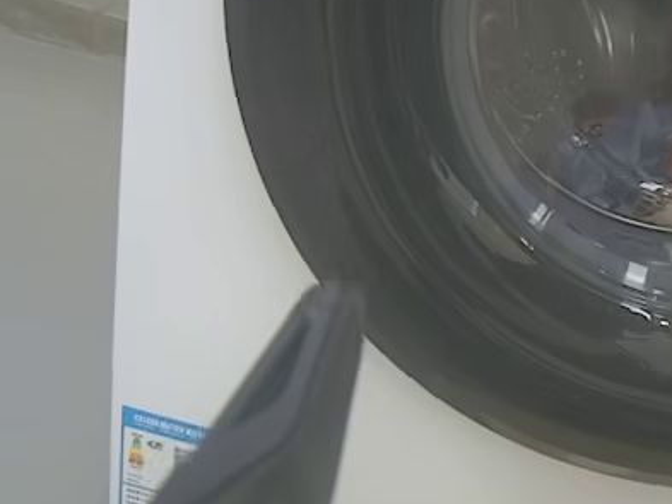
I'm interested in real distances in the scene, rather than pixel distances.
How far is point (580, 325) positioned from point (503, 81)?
13.5 cm

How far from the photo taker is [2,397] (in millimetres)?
738

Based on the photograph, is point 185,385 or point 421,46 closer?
point 421,46

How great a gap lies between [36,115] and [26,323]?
33.2cm

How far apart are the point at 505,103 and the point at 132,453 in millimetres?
356

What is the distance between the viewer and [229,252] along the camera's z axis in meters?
0.50

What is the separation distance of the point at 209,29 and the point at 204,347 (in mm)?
203

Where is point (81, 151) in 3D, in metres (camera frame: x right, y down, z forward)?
(-0.273, -0.114, 1.001)

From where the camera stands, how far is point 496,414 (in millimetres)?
461

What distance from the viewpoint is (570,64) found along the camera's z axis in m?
0.40

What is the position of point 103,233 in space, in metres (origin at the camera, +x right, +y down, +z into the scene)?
(-0.220, -0.022, 0.896)

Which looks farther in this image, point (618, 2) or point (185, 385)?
point (185, 385)

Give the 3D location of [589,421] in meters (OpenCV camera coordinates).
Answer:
(0.136, 0.093, 0.449)

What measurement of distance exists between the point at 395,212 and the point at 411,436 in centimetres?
19.2

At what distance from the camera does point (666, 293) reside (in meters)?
0.43

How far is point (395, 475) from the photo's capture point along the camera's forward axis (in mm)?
575

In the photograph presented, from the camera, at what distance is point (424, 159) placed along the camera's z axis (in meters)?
0.41

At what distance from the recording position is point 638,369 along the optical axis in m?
0.43

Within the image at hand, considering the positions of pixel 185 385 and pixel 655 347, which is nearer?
pixel 655 347

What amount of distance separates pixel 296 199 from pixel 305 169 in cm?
1.6

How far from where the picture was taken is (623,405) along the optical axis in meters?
0.44
